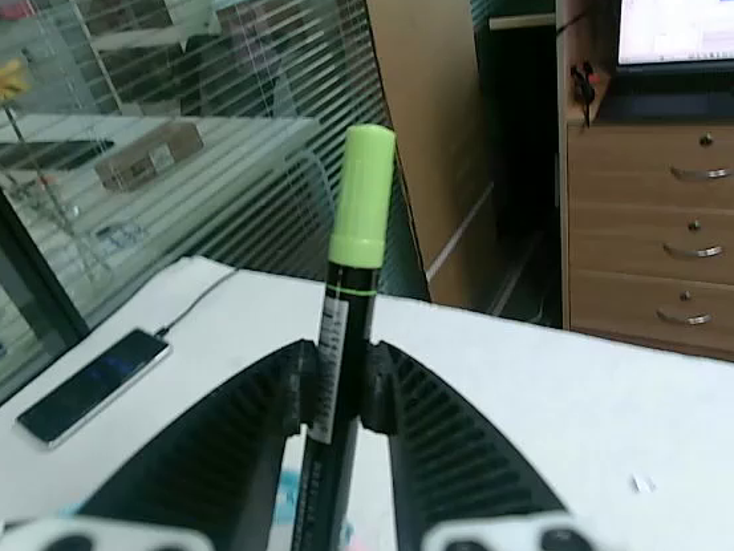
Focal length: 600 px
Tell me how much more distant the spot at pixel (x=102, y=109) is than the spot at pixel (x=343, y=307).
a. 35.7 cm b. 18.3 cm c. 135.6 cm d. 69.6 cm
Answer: d
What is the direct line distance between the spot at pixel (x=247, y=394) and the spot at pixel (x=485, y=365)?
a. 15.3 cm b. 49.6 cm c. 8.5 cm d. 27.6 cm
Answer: b
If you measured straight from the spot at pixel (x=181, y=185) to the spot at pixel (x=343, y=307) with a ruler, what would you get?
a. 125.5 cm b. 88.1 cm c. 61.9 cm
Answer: b
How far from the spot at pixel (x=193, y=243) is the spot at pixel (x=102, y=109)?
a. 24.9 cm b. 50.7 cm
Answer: a
